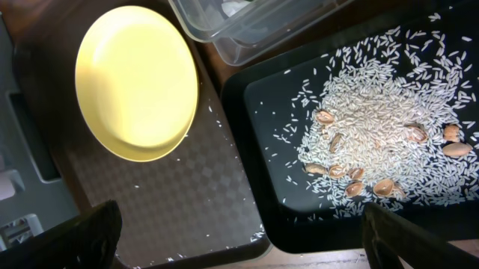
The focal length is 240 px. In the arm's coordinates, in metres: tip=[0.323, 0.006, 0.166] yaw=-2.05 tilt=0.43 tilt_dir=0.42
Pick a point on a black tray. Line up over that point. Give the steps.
Black tray: at (260, 84)
Going straight down, the gripper lands at: (293, 141)
Offset right in the picture ~ -0.038 m
Offset up in the picture ~ 0.058 m
Picture right, in the arm's axes = (cos(yaw), sin(yaw)) = (cos(-2.05), sin(-2.05)) = (-0.461, -0.887)
Picture up, in the arm's axes = (-sin(yaw), cos(yaw)) = (0.887, -0.461)
Move = offset right * picture right + offset up * picture up = -0.038 * (-0.461, -0.887) + 0.058 * (0.887, -0.461) = (0.069, 0.007) m
Target = tip + move = (0.323, 0.006) + (0.069, 0.007) = (0.392, 0.013) m
Distance to move = sqrt(0.069**2 + 0.007**2) = 0.069 m
Lined up to begin with (within 0.02 m)? 0.069 >= 0.02, so no
